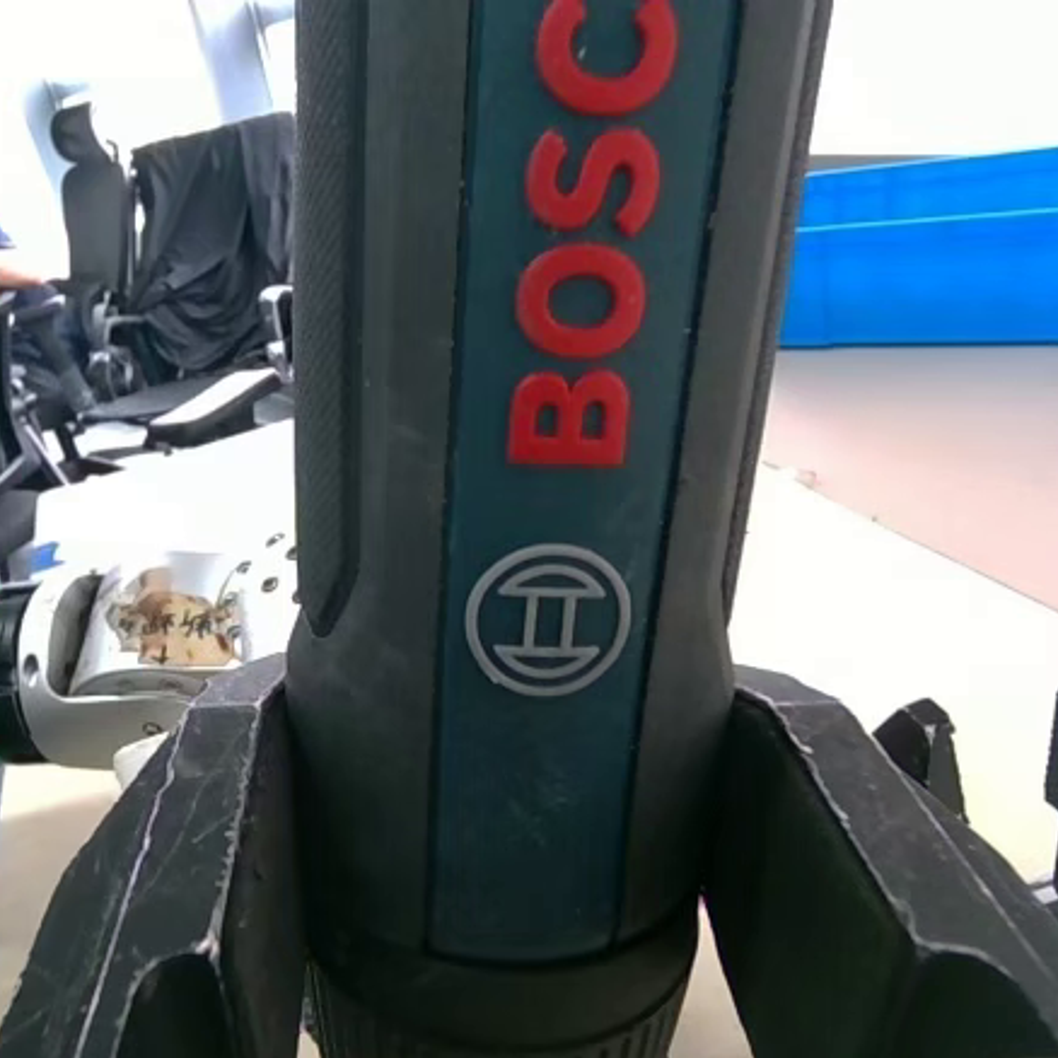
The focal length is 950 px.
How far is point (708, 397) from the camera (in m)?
0.062
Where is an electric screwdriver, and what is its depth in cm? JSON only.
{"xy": [549, 187], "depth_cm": 5.7}
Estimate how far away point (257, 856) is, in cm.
6.4
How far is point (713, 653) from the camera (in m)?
0.070
